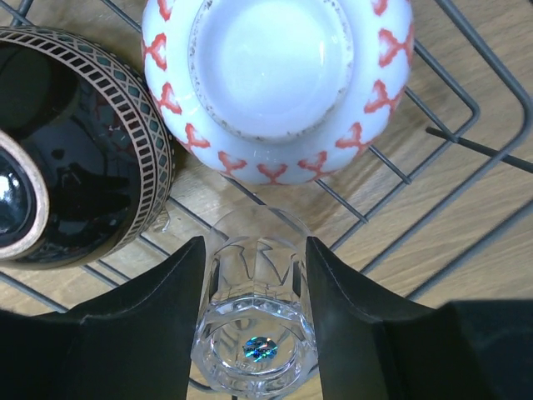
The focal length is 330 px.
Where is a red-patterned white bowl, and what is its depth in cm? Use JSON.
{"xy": [276, 91], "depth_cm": 10.0}
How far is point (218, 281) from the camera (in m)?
0.131
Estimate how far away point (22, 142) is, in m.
0.106
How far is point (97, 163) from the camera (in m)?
0.126
